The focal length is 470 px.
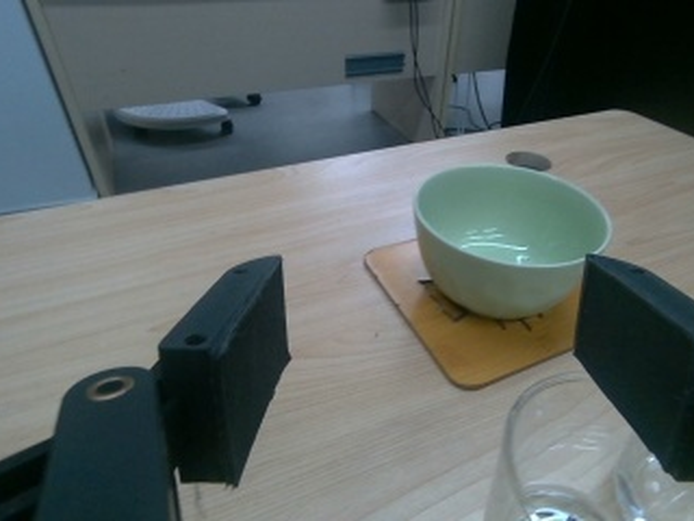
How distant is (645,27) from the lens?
1.309m

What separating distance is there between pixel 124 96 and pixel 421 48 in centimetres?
92.7

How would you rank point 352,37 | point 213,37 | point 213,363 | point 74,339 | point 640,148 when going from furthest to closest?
point 352,37
point 213,37
point 640,148
point 74,339
point 213,363

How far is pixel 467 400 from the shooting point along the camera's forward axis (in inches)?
10.06

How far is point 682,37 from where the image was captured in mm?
1212

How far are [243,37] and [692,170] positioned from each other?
1.223 metres

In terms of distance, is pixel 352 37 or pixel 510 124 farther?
pixel 510 124

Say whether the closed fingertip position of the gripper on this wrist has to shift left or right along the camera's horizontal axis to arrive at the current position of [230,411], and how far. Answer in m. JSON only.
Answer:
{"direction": "left", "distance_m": 0.036}

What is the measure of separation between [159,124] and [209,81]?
0.560 m

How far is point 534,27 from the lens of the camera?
1357 mm

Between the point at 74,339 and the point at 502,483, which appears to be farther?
the point at 74,339

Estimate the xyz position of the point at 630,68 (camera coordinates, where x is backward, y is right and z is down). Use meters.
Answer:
(-1.384, 0.880, -0.597)

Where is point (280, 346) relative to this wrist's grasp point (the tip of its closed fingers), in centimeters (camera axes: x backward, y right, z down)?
(1.5, -3.2, 1.0)

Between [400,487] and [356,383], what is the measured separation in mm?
64

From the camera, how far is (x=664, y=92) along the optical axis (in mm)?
1294

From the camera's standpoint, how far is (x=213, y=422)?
0.071 m

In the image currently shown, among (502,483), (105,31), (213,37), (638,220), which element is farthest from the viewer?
(213,37)

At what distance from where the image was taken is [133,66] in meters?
1.305

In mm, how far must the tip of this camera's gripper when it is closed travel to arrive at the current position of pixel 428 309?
202

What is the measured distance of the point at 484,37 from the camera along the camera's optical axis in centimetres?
162.5

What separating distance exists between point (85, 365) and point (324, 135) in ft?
5.895

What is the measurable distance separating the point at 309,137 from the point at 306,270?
1.701m

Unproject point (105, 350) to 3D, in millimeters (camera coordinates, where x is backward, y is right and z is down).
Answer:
(-289, -142, 53)

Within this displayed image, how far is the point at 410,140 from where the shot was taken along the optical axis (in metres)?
1.943

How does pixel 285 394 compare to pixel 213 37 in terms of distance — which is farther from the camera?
pixel 213 37

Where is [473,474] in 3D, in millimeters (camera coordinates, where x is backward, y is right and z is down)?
(-222, 62, 103)

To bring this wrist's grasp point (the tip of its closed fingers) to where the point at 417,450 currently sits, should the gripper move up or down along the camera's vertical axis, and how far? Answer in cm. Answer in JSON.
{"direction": "down", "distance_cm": 8.8}
